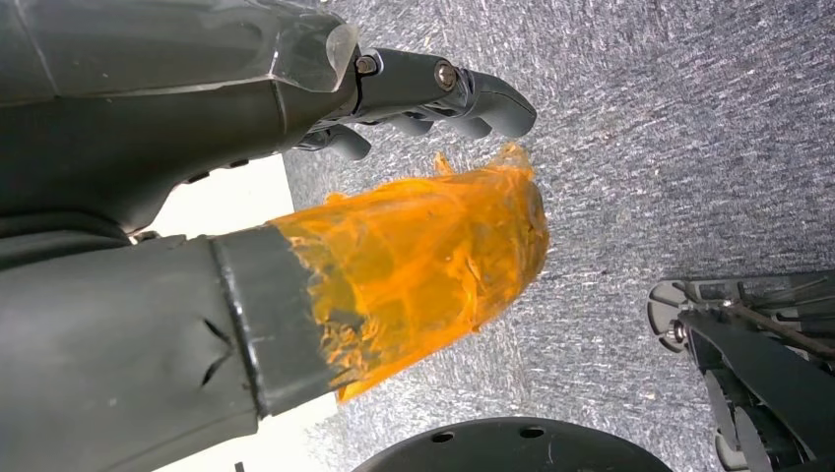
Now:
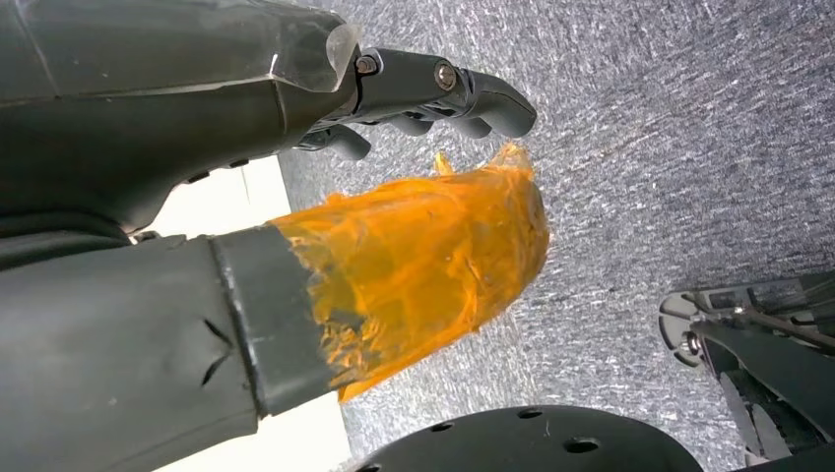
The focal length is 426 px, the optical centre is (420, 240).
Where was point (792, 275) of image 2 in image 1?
[782, 272]
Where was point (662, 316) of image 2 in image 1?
[651, 301]
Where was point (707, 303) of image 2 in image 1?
[696, 293]
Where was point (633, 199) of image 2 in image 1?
[634, 184]
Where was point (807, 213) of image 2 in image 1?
[806, 212]
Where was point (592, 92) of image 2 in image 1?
[602, 71]
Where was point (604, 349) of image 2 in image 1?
[591, 329]
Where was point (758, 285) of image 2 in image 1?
[748, 279]
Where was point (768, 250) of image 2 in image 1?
[762, 245]
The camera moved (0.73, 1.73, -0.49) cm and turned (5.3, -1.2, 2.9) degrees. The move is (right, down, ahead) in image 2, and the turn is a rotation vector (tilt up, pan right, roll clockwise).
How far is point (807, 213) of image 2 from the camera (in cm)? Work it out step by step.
Same point in image 1: (806, 212)
Lens distortion: small
Corrected for the turn = (806, 212) rotated by (-5.3, 1.2, -2.9) degrees = (820, 231)
Parallax in y = 231 - 213 = 18 px
Pixels from centre = 231 - 240 = -9 px
Depth = (focal length · move down - pixels from centre · move ahead) / parallax = (426 · 1.73 - (-9) · (-0.49)) / 18 = (736.98 - 4.41) / 18 = 732.57 / 18 = 40.7 cm
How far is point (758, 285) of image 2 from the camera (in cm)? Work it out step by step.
Same point in image 1: (748, 279)
Lens distortion: small
Corrected for the turn = (748, 279) rotated by (-5.3, 1.2, -2.9) degrees = (769, 303)
Parallax in y = 303 - 285 = 18 px
Pixels from centre = 303 - 240 = 63 px
Depth = (focal length · move down - pixels from centre · move ahead) / parallax = (426 · 1.73 - 63 · (-0.49)) / 18 = (736.98 - (-30.87)) / 18 = 767.85 / 18 = 42.7 cm
